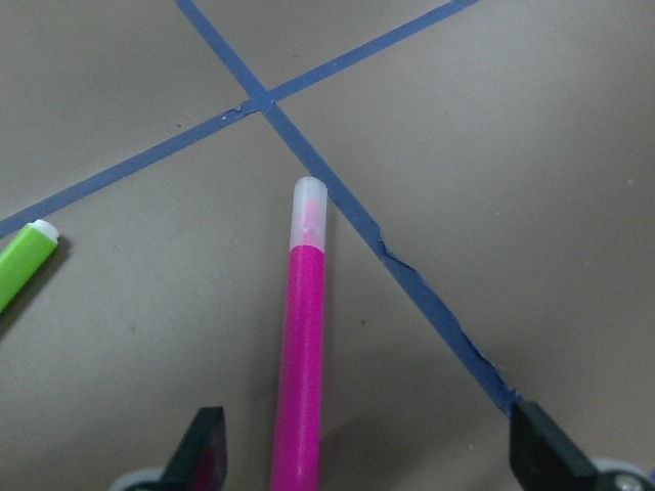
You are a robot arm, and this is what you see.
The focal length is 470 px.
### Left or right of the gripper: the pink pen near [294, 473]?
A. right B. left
B. left

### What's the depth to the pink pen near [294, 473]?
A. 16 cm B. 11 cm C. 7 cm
A. 16 cm

